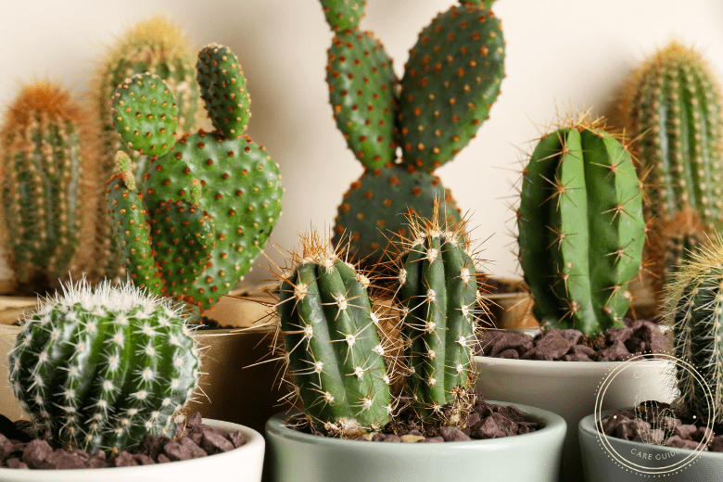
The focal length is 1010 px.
Q1. Please determine how far apart the white ceramic pot near (573, 390) and point (169, 57) are. [centimeters]
A1. 27.9

Q2. Please determine how far apart point (389, 172) and point (705, 199) are. [centimeters]
A2. 21.9

Q3. which one is more distant point (169, 57) or the white ceramic pot near (573, 390)
A3. point (169, 57)

Q4. Please report the distance between the lens and point (295, 158). [centimeters]
A4. 63.2

Q5. Tell me if point (705, 199) is nearer to the camera than 40 centimetres.
A5. No

Q6. For this image, determine the depth of point (389, 172). [centimeters]
A6. 58.7

